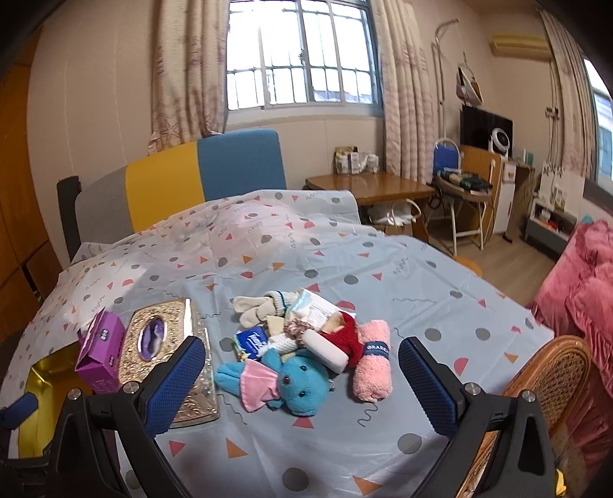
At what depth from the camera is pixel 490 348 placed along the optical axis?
0.957ft

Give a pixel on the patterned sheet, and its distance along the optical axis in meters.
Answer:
[345, 441], 0.227 meters

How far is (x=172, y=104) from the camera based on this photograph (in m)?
0.85

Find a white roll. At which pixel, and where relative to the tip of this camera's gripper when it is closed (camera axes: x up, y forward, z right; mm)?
(325, 351), offset (-57, 123, 27)

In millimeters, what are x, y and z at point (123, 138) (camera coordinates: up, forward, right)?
(725, 893, -999)

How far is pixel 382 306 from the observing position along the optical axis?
432mm

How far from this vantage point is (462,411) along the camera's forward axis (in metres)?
0.06

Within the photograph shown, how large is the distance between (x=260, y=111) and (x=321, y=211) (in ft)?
2.74

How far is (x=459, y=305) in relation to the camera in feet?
1.30

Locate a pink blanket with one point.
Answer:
[590, 287]

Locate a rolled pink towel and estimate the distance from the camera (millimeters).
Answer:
(372,362), 284 millimeters

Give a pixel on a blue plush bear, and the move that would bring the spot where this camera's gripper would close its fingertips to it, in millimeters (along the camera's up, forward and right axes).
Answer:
[296, 385], offset (-99, 117, -6)

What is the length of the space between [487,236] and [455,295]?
1731 mm

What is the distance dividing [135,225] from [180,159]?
1.224 feet

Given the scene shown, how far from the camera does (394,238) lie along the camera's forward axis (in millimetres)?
667

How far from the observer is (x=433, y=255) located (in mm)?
562

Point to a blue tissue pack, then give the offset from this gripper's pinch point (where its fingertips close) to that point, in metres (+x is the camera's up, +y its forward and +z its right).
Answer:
[250,341], offset (-0.082, 0.229, -0.081)

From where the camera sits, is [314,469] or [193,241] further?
[193,241]

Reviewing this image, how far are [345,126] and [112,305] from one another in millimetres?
1513

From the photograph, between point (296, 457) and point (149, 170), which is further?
point (149, 170)

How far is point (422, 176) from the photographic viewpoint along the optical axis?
1.34 meters

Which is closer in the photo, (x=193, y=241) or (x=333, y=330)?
(x=333, y=330)

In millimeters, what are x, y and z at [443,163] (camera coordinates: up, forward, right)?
(809, 1461, 1109)
